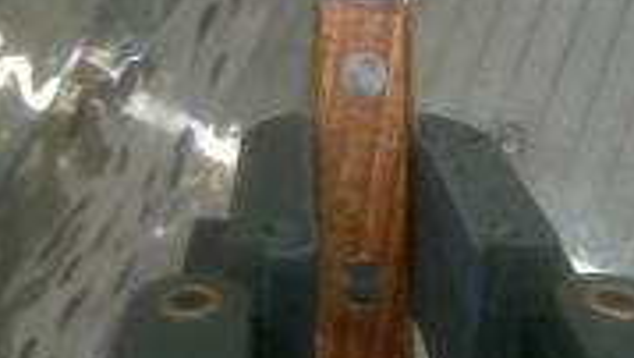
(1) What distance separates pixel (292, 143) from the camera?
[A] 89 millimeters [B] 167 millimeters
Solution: A
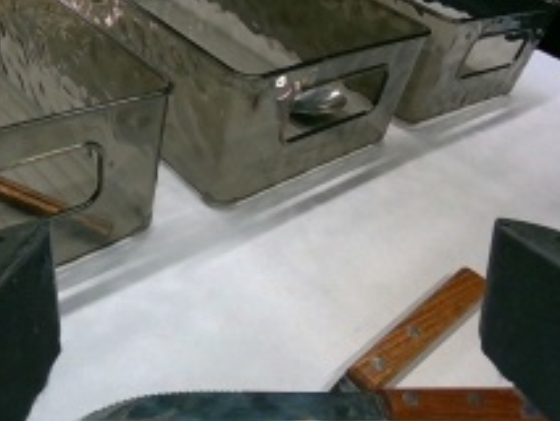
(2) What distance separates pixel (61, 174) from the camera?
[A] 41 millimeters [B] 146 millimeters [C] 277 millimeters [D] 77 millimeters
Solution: C
